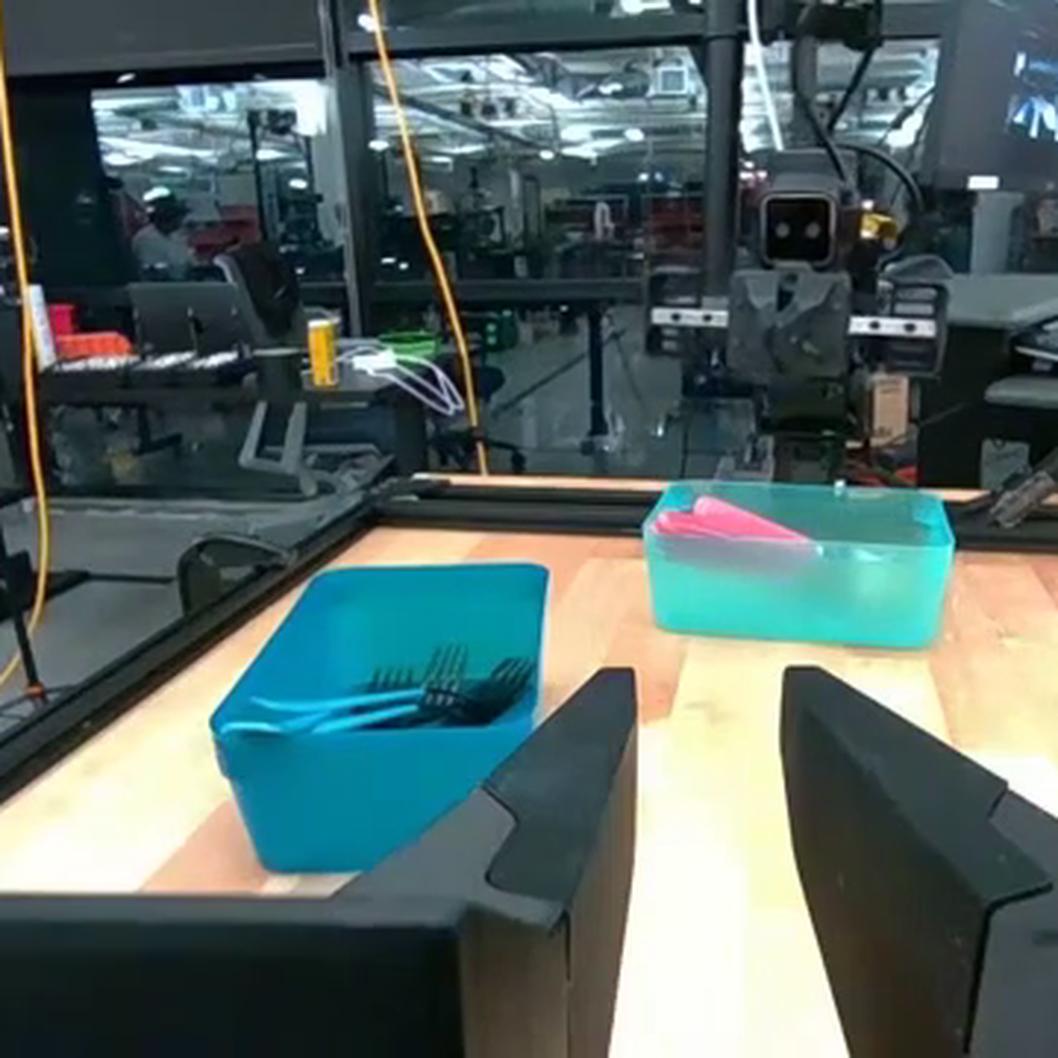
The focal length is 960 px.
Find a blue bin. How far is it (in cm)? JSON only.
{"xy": [847, 589], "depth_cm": 56.3}
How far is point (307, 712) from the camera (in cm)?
40.6
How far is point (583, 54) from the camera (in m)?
3.425
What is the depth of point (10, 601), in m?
2.807
